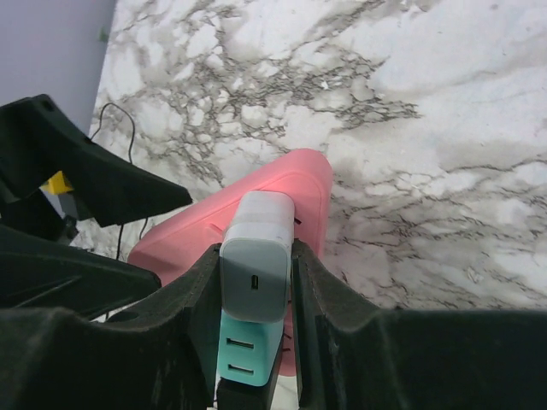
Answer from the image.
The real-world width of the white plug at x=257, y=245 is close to 2.7 centimeters.
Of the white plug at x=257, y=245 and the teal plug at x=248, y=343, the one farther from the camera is the teal plug.
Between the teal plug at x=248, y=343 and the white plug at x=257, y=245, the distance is 5.4 centimeters.
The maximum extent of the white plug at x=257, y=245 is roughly 5.7 centimeters.
